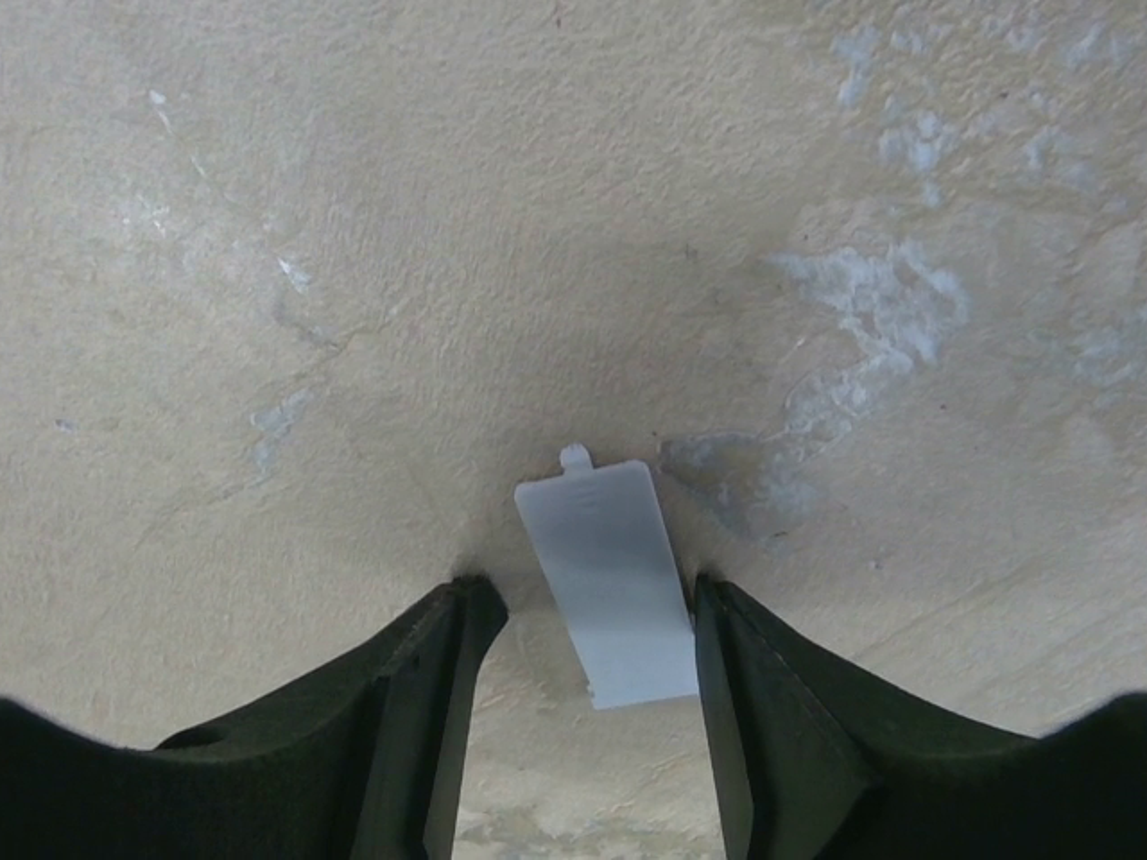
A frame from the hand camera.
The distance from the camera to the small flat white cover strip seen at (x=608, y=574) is 5.8 inches.
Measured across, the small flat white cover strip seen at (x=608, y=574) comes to 0.9 inches.
